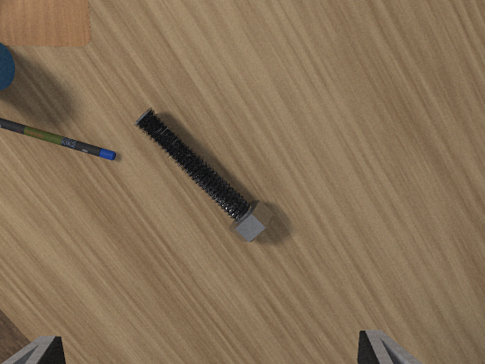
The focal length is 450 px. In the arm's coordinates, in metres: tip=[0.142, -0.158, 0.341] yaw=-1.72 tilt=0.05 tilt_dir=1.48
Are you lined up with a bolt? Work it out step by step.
Bolt: at (211, 182)
Where the gripper would land: (243, 159)
Gap right in the image ≈ -0.024 m
Gap up in the image ≈ -0.014 m
Image right, in the arm's axes = (cos(yaw), sin(yaw)) = (cos(-1.72), sin(-1.72)) = (-0.149, -0.989)
Image up, in the arm's axes = (-sin(yaw), cos(yaw)) = (0.989, -0.149)
Move = gap right × image right + gap up × image up = -0.024 × (-0.149, -0.989) + (-0.014) × (0.989, -0.149) = (-0.010, 0.026) m
Goal = tip + move = (0.142, -0.158) + (-0.010, 0.026) = (0.132, -0.132) m
Length of the move = √((-0.010)² + 0.026²) = 0.028 m
Lined up (within 0.02 m)? 0.028 ≥ 0.02, so no
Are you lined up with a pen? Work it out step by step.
Pen: at (44, 135)
Where the gripper would land: (243, 159)
Gap right in the image ≈ -0.157 m
Gap up in the image ≈ 0.022 m
Image right, in the arm's axes = (cos(yaw), sin(yaw)) = (cos(-1.72), sin(-1.72)) = (-0.149, -0.989)
Image up, in the arm's axes = (-sin(yaw), cos(yaw)) = (0.989, -0.149)
Move = gap right × image right + gap up × image up = -0.157 × (-0.149, -0.989) + 0.022 × (0.989, -0.149) = (0.045, 0.152) m
Goal = tip + move = (0.142, -0.158) + (0.045, 0.152) = (0.187, -0.006) m
Length of the move = √(0.045² + 0.152²) = 0.159 m
Lined up (within 0.02 m)? 0.159 ≥ 0.02, so no
